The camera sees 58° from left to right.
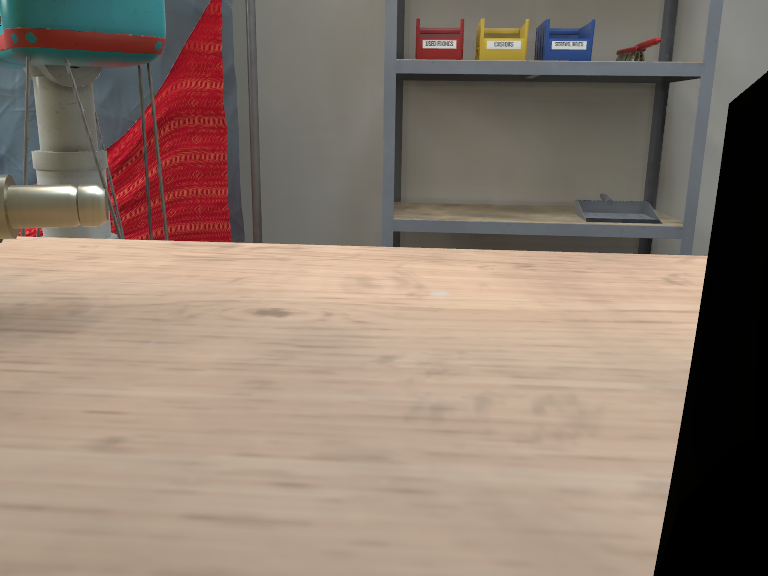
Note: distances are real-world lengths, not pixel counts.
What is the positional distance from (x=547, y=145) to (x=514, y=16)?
48.1cm

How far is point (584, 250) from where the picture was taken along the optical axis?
105.76 inches

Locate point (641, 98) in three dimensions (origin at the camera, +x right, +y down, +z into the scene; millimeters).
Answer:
(948, -698, 2535)

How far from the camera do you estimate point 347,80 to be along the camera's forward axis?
2600 millimetres

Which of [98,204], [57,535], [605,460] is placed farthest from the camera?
[98,204]

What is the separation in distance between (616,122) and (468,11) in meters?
0.683

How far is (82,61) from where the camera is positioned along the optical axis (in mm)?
1109

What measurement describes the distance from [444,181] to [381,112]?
0.356 meters

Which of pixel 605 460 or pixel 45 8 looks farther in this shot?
pixel 45 8

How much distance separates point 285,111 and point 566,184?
1113mm

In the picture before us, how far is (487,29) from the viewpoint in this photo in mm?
2354

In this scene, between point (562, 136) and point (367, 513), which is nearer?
point (367, 513)

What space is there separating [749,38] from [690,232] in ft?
2.717

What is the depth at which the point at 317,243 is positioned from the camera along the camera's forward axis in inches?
108.73

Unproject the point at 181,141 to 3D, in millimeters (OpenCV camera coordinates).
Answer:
(-627, -454, 2132)

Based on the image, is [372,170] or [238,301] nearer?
[238,301]

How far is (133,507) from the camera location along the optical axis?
0.089 metres

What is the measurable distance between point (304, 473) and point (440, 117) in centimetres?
260.7

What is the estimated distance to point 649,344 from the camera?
0.156m

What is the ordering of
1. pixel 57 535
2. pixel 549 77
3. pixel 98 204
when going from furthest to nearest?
pixel 549 77
pixel 98 204
pixel 57 535

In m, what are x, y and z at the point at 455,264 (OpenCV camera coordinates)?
(0.025, -0.008, 0.237)

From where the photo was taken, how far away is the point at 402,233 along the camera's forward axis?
2725mm

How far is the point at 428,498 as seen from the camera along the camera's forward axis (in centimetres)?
9.2
